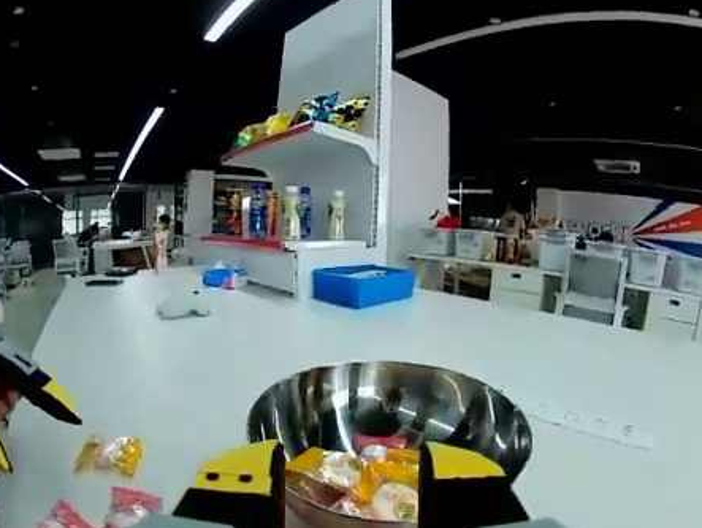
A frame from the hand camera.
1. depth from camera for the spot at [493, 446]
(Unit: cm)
21.0 cm
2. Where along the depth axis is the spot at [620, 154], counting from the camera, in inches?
161.2 in
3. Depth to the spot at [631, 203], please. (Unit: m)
4.873 m
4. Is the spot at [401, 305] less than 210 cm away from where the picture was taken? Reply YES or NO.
YES
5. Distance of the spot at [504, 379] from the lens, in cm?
45.4 cm
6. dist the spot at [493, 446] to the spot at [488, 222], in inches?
101.1 in
